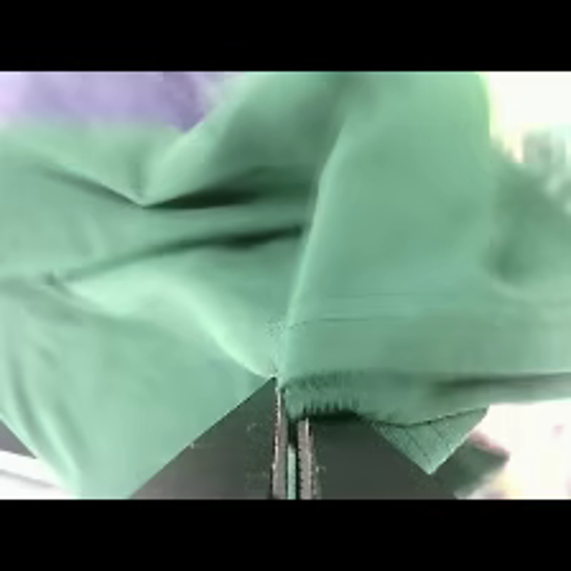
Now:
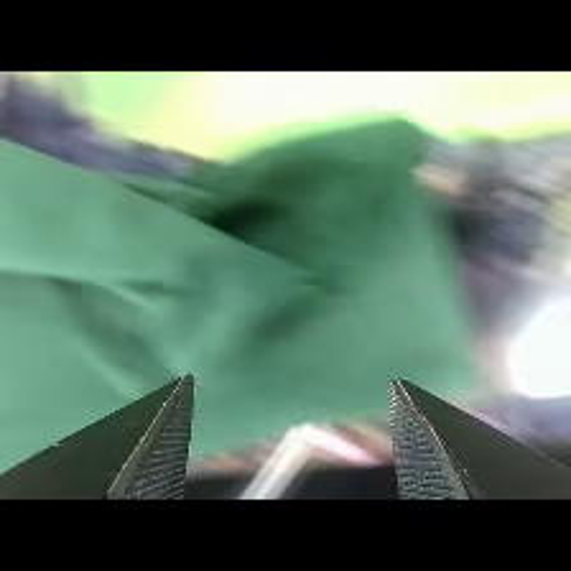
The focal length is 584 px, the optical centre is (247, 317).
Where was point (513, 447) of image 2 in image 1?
on the gripper
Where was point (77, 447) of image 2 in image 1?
on the gripper
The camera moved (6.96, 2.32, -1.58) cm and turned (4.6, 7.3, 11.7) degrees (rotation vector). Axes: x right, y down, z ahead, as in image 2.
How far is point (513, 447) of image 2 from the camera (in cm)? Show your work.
In image 1: it moves with the camera, so can't triangulate
Depth by eye ≈ 12.5 cm
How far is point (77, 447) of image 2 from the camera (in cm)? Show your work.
In image 1: it moves with the camera, so can't triangulate
Depth by eye ≈ 12.5 cm
